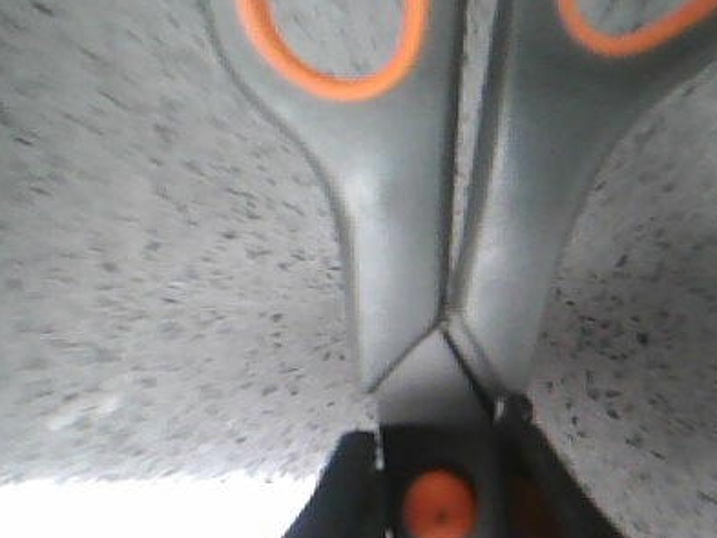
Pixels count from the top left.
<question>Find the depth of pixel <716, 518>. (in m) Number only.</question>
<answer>0.227</answer>
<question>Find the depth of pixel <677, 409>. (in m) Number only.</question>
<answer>0.228</answer>
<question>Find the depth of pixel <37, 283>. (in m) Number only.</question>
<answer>0.242</answer>
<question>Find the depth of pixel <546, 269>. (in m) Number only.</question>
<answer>0.097</answer>
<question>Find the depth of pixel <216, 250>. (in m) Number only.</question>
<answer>0.239</answer>
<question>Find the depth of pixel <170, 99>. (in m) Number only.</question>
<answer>0.240</answer>
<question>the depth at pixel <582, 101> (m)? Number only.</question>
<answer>0.090</answer>
